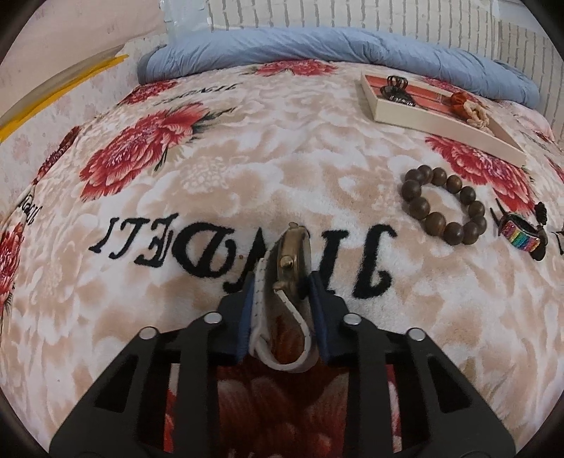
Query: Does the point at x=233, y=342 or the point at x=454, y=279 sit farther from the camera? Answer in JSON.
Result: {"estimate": "point at x=454, y=279"}
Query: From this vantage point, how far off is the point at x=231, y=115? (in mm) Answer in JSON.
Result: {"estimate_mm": 297}
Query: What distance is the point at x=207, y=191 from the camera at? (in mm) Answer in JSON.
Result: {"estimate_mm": 190}
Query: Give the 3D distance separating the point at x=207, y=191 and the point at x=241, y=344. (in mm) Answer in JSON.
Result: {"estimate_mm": 152}
